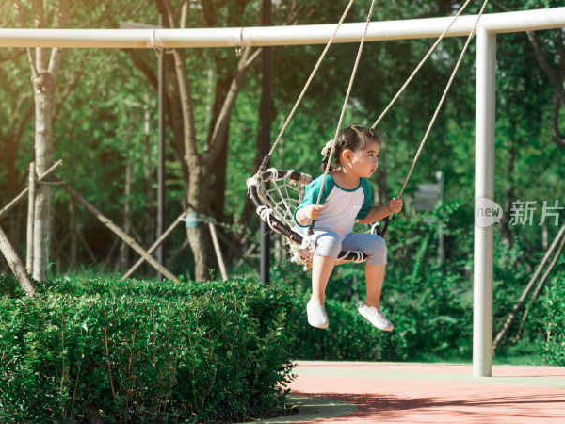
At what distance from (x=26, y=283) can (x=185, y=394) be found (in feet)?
6.57

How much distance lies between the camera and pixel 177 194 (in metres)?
33.5

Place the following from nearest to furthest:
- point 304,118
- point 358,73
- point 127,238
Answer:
point 127,238, point 358,73, point 304,118

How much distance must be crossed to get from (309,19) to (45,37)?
11.3m

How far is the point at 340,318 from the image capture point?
529 inches

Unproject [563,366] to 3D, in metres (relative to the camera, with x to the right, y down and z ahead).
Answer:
(4.04, 2.22, 12.11)

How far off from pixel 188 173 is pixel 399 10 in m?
8.52

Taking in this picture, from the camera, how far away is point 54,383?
6.88 meters

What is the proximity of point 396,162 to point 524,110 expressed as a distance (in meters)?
17.0

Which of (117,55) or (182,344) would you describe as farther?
(117,55)

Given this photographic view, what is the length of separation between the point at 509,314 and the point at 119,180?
22113mm

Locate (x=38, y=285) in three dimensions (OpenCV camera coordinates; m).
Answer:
(-2.60, 0.79, 9.11)

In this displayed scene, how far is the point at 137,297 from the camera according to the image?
25.4 feet

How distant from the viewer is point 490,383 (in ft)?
30.9

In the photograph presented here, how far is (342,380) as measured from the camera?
10210 mm

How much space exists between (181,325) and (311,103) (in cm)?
1580

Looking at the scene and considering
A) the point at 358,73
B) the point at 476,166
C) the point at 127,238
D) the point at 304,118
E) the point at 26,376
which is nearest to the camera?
the point at 26,376

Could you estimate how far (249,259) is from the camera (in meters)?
17.4

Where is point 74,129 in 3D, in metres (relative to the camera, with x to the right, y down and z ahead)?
(-7.40, -2.94, 30.51)

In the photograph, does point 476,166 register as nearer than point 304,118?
Yes

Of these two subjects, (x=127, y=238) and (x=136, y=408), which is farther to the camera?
(x=127, y=238)

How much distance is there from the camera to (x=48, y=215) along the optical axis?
13.1m

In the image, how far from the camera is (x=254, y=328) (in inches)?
303
